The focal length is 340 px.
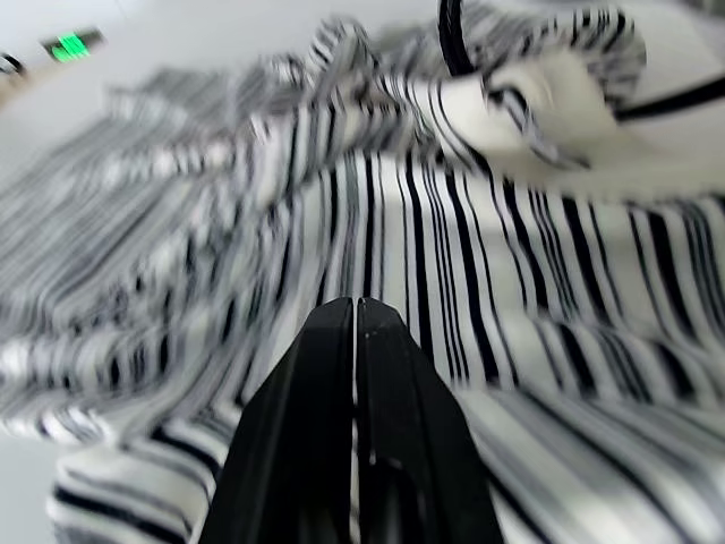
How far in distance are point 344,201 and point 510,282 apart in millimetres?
91

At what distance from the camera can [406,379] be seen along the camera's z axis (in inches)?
2.49

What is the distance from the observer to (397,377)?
0.208 ft

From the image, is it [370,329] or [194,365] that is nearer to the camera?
[370,329]

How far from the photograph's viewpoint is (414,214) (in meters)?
0.17

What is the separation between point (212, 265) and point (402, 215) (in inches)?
3.95

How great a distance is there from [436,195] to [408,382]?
0.417ft

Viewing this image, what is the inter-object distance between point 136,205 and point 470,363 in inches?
8.86

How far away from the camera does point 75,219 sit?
0.732 ft

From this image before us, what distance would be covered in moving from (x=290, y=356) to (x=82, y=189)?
271 mm

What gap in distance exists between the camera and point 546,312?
0.446 ft

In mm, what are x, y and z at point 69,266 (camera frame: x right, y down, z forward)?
(-169, -13, 194)

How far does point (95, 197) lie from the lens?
0.23 meters

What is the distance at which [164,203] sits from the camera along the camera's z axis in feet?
0.71

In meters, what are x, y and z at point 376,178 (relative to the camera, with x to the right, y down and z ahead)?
(0.005, -0.059, 0.180)

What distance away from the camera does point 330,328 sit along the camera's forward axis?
0.07 meters

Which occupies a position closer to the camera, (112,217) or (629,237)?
(629,237)

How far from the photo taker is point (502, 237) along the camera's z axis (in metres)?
0.15

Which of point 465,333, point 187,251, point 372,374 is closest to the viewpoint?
point 372,374

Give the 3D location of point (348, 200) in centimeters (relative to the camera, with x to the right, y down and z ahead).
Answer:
(-1.0, -4.7, 17.8)

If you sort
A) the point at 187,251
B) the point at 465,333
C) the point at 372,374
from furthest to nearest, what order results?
the point at 187,251 → the point at 465,333 → the point at 372,374

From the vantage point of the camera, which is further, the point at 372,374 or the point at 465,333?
the point at 465,333

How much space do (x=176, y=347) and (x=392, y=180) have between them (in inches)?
5.28
